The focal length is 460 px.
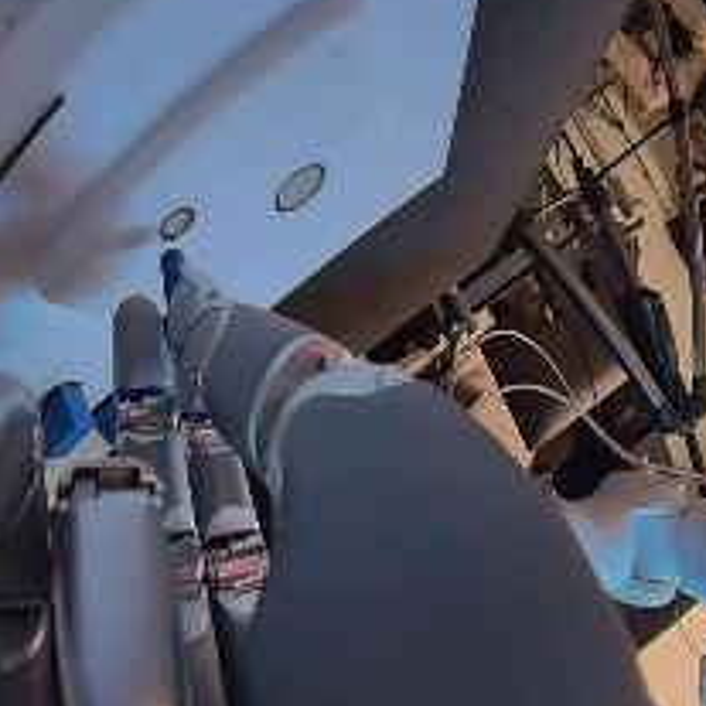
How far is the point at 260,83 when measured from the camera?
4.51 inches

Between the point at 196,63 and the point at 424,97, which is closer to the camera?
the point at 196,63

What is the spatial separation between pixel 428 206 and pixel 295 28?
0.715ft

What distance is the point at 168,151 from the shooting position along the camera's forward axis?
112mm

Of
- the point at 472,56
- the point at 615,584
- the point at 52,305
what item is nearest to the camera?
the point at 52,305

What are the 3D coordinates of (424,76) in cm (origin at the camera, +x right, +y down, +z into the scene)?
(2.9, -8.9, 17.5)

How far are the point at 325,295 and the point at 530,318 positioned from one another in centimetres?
130.6

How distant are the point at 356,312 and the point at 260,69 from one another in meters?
0.32

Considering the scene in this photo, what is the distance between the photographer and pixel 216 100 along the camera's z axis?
111 millimetres

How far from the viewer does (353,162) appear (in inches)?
7.46

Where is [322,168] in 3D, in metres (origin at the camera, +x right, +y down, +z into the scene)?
(-0.011, -0.057, 0.174)

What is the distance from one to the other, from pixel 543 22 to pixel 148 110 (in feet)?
0.61

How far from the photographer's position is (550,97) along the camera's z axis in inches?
11.18

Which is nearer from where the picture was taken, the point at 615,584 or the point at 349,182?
the point at 349,182

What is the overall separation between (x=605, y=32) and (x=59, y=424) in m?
0.34

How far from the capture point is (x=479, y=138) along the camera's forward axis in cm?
27.0

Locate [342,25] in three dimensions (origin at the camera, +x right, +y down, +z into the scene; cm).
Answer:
(-0.1, -7.5, 12.1)

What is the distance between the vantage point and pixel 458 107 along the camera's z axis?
21.9cm

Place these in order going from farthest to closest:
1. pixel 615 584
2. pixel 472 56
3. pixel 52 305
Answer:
pixel 615 584 → pixel 472 56 → pixel 52 305

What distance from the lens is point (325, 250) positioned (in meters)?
0.25

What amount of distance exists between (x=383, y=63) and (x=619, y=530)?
1.367ft

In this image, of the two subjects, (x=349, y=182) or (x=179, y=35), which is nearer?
(x=179, y=35)

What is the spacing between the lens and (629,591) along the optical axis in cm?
40.8
